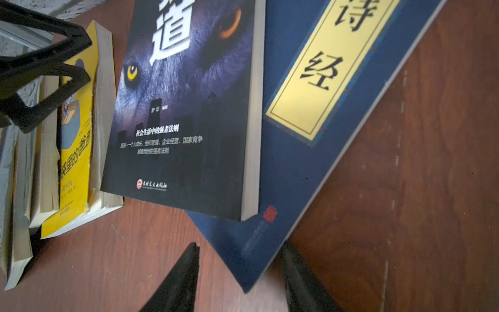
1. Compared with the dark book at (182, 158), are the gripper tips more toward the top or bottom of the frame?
The gripper tips are closer to the bottom edge than the dark book at (182, 158).
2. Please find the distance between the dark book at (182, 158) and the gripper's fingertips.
6 centimeters away.
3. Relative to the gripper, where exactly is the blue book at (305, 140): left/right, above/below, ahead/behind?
Head 3 centimeters right, 5 centimeters up and 2 centimeters forward.
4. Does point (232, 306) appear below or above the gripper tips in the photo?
In the photo, point (232, 306) is below the gripper tips.
